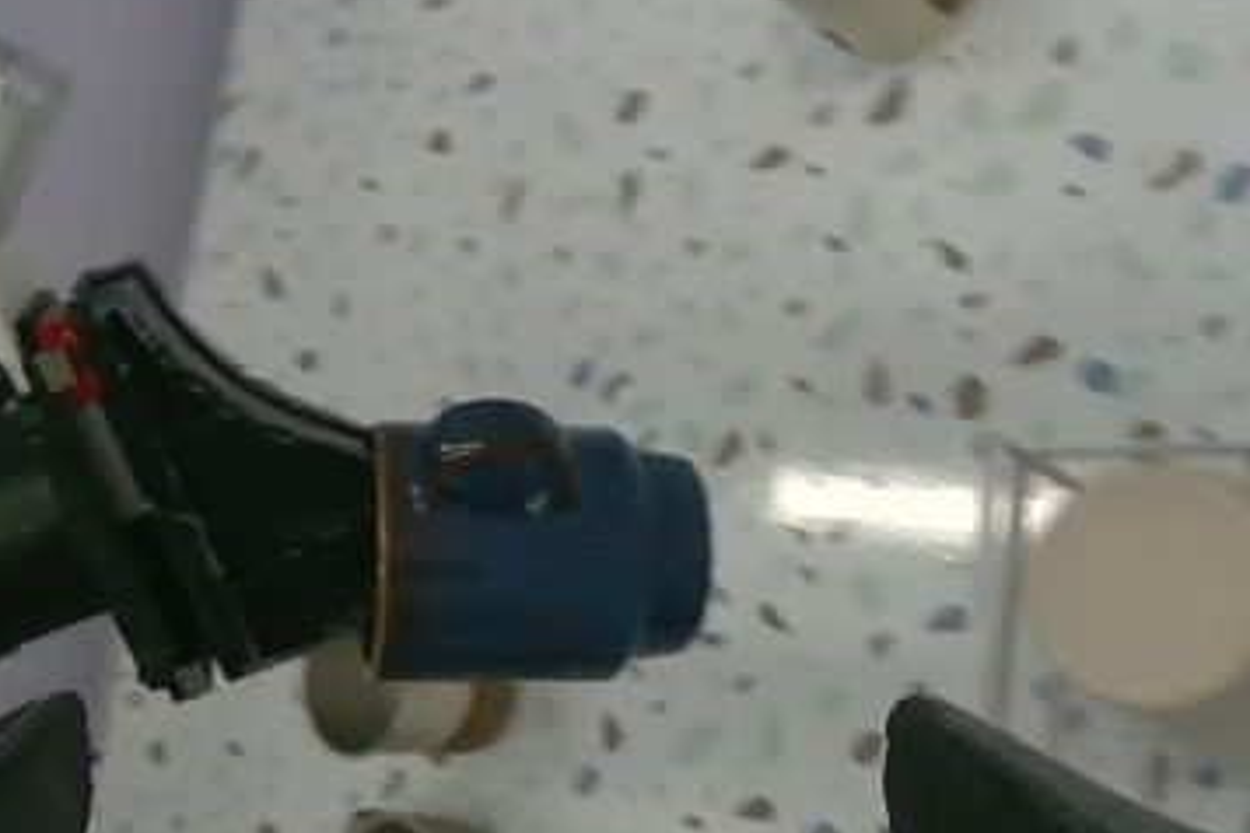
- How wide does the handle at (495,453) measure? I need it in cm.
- 3.6 cm
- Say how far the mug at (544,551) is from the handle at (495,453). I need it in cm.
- 2.5 cm
